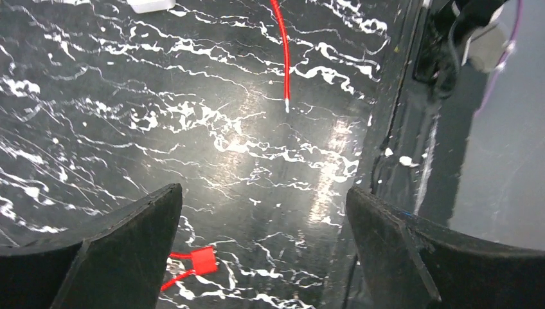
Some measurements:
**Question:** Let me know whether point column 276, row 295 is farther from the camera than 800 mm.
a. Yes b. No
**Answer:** b

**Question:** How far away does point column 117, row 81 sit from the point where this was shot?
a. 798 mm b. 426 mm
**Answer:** b

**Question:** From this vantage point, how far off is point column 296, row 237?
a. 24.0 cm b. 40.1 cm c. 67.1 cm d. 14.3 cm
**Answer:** b

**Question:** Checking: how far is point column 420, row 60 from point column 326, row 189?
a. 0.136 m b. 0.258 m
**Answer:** b

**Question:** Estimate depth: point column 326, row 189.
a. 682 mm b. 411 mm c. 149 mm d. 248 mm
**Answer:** b

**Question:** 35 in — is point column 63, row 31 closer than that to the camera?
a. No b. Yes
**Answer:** b

